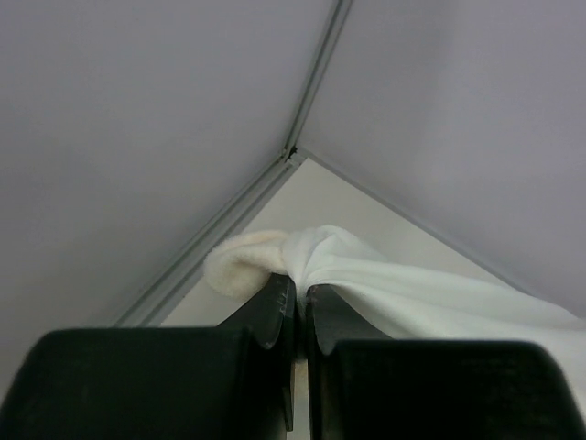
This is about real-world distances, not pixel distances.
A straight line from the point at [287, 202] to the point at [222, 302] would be 279 mm long.
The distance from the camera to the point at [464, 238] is 857 mm.
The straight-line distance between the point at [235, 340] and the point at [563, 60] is 725 mm.
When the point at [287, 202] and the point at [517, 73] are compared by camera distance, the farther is the point at [287, 202].
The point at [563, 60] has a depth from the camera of 560 mm.
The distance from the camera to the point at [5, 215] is 295 mm.
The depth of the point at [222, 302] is 616 mm.
